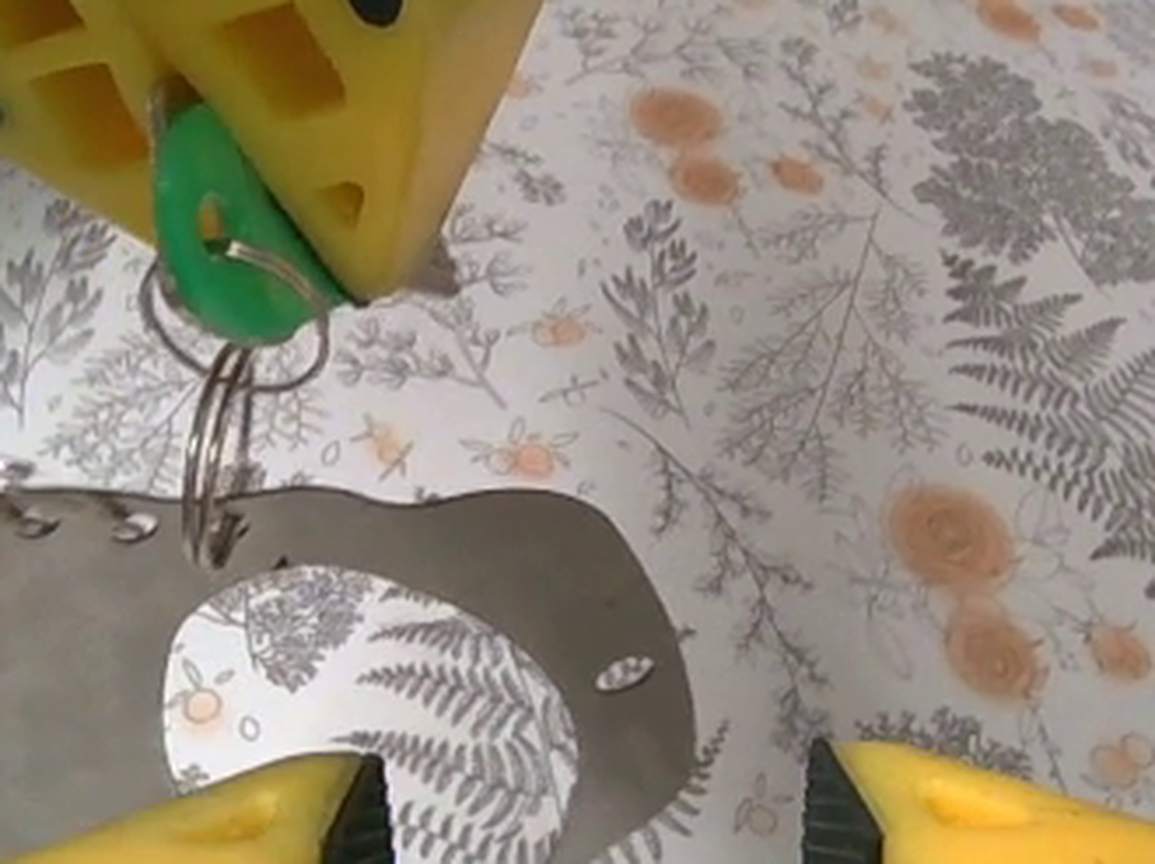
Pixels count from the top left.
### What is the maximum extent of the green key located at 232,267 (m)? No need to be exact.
0.02

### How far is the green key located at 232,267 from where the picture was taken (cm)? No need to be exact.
12

